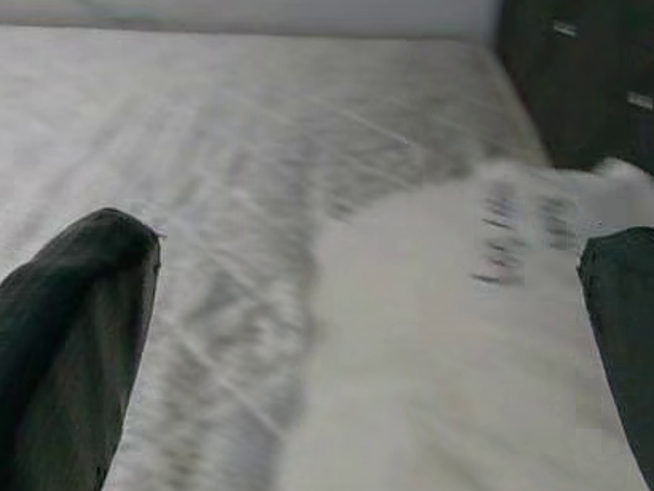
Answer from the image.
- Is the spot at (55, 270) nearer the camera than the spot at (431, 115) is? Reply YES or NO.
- YES
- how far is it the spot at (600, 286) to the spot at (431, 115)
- 957 millimetres
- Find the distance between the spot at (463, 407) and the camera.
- 367 millimetres
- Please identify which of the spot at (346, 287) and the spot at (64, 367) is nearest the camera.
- the spot at (64, 367)
